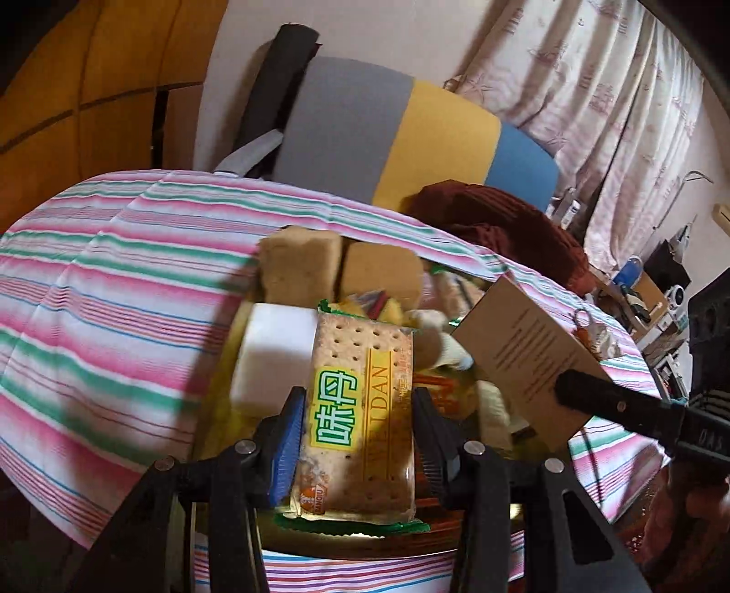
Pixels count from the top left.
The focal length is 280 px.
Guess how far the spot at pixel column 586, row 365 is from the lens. ~10.8 cm
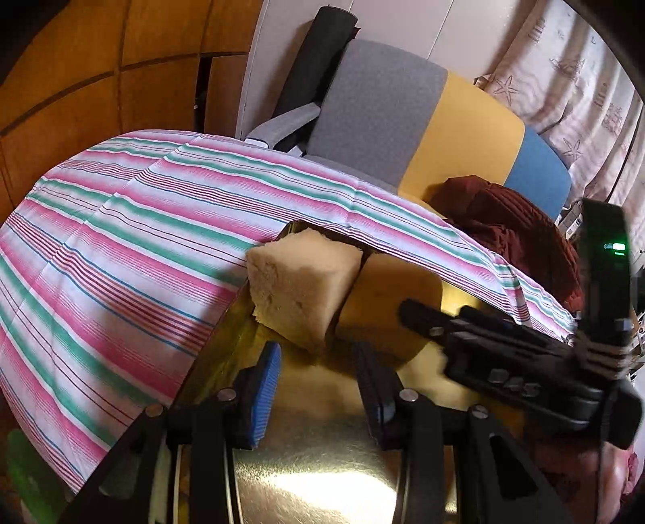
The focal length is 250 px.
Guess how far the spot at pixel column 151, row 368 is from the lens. ~15.4 cm
